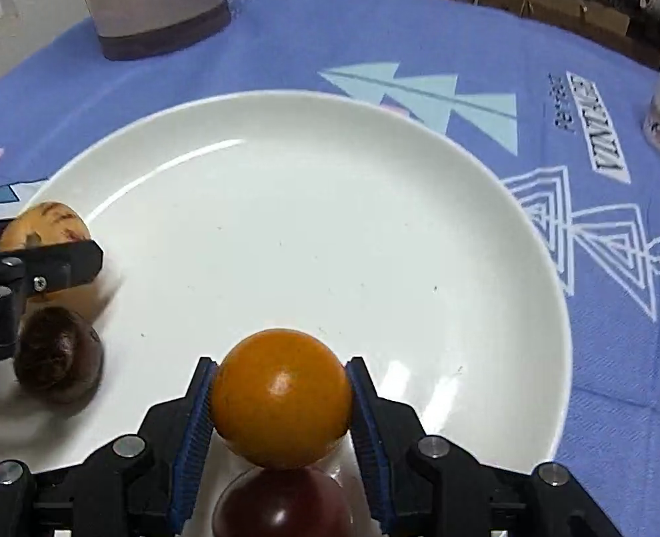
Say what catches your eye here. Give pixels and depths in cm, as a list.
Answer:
- plum [282,529]: 8.9 cm

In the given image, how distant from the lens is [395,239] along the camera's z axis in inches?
7.62

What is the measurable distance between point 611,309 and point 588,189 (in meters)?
0.09

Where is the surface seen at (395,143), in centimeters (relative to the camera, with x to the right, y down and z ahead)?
(3.5, -6.5, 20.6)

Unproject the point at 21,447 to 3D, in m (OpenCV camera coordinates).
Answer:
(-0.121, 0.073, 0.118)

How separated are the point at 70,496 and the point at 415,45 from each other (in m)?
0.41

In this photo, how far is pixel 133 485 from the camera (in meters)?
0.06

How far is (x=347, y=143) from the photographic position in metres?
0.21

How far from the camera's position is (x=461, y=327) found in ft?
0.54

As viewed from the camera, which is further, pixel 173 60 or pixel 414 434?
pixel 173 60

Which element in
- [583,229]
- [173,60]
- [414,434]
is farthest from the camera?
[173,60]

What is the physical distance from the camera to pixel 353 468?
5.29 inches

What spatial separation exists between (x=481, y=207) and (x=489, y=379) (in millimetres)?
78

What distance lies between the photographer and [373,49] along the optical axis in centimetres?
33.5

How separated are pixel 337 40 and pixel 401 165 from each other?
0.22 m

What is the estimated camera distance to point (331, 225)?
0.20 meters

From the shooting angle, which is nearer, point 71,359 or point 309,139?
point 71,359

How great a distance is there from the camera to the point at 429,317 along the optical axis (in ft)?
0.56
